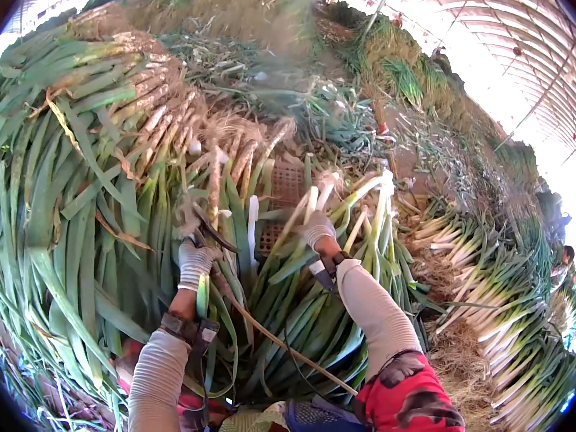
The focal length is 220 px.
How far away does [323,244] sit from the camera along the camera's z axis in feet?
1.506

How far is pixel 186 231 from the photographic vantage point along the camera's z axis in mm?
377

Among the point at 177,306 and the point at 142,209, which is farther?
the point at 142,209

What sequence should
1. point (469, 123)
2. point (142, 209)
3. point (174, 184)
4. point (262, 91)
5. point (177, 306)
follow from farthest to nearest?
point (469, 123) > point (262, 91) > point (174, 184) > point (142, 209) > point (177, 306)

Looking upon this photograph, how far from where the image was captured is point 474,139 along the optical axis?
2.284 metres

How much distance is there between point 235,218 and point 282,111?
0.957 metres

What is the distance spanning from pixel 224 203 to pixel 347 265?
33.8cm

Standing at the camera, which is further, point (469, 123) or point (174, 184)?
point (469, 123)

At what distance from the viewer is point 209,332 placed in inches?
12.26

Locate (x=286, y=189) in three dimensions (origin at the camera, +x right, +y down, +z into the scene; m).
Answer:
(-0.005, -0.089, 0.733)

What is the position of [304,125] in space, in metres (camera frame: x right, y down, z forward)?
(0.099, -0.554, 1.283)

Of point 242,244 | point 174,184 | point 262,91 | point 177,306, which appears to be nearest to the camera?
point 177,306

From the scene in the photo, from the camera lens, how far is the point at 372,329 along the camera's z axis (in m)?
0.319

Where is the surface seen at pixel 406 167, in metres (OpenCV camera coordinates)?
(0.929, -0.375, 1.534)

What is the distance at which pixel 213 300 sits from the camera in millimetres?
375

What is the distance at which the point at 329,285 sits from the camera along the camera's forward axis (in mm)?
408

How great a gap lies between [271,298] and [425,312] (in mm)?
644

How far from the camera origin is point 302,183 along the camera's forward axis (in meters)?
0.762

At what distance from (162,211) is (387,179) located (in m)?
0.778

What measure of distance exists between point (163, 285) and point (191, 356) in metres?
0.148

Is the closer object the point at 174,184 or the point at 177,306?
the point at 177,306

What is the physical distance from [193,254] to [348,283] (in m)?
0.283

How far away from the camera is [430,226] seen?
1.086 meters
